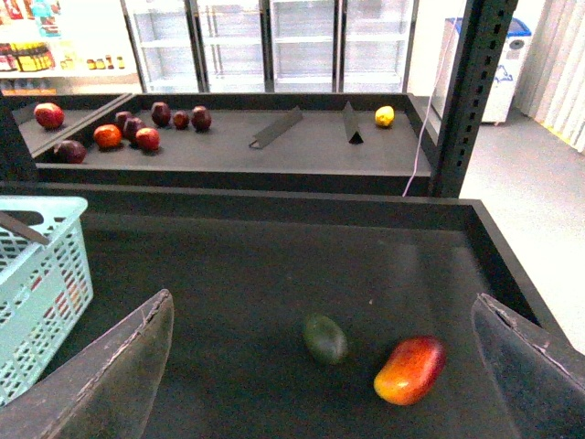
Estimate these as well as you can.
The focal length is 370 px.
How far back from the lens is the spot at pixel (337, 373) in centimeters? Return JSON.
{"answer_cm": 52}
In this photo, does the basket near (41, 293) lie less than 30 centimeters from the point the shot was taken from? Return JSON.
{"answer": false}
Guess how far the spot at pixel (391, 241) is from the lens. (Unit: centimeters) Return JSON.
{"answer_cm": 78}
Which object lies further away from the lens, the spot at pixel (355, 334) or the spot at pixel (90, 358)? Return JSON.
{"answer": "spot at pixel (355, 334)"}
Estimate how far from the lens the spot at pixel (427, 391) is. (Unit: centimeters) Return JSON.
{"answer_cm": 47}
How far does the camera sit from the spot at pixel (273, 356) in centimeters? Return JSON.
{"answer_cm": 54}
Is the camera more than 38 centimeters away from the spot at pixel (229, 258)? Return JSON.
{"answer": true}
